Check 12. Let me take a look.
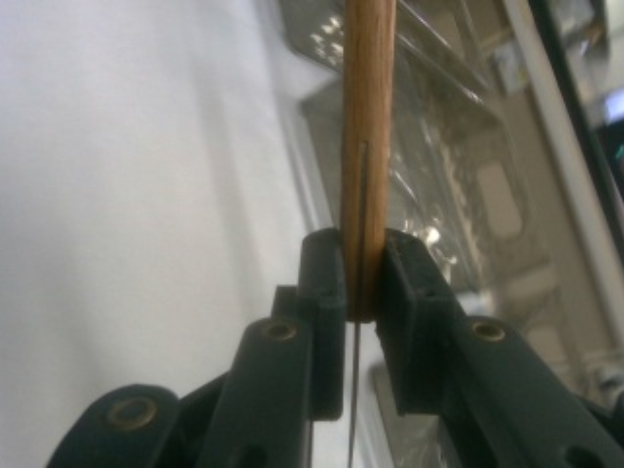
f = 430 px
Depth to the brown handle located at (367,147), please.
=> 3.4in
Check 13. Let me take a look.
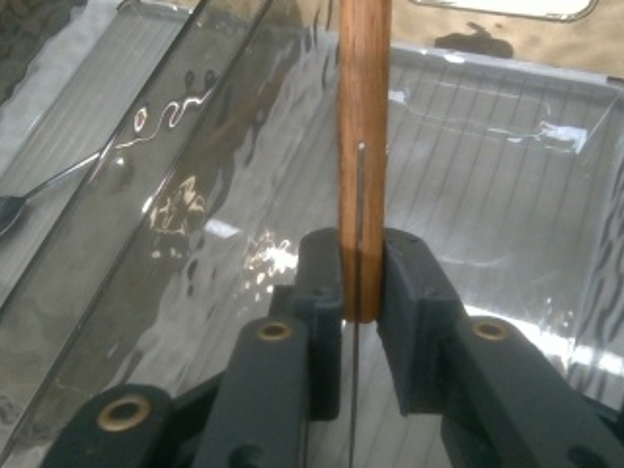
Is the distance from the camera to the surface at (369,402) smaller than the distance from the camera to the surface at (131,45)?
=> yes
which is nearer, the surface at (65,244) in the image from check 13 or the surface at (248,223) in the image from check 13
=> the surface at (65,244) in the image from check 13
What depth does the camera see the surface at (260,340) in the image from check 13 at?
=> 2.7in
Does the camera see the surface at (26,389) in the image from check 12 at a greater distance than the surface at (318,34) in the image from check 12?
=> no
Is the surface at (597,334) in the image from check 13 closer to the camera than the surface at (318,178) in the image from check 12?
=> yes
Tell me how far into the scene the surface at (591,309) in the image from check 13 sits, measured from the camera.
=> 6.3in
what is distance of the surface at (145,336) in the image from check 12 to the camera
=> 6.2in
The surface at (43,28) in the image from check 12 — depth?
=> 6.3in
